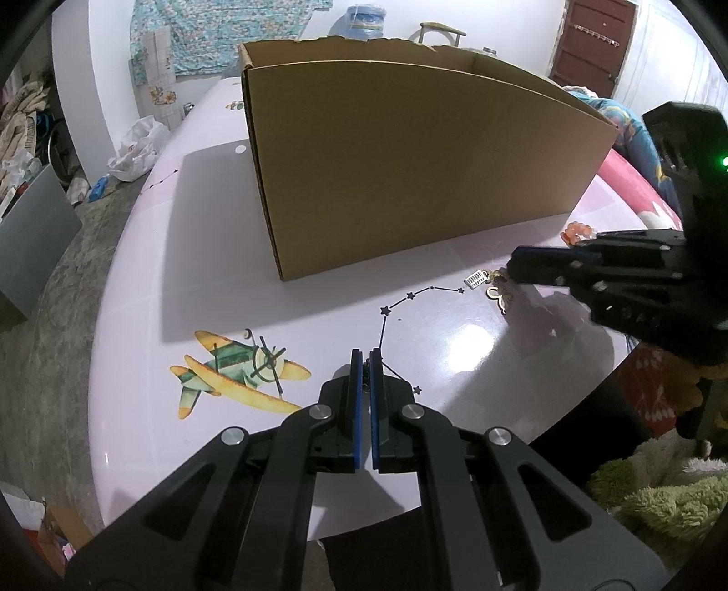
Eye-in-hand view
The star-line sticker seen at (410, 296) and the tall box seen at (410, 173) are 7 cm apart.
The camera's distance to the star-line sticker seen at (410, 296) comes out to 16 cm.
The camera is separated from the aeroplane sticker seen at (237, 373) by 12 cm.
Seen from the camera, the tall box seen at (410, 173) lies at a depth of 12 cm.
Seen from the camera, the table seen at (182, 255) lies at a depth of 16 cm.
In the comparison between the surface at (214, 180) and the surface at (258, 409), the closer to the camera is the surface at (258, 409).
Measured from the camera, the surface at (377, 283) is 16 cm away.
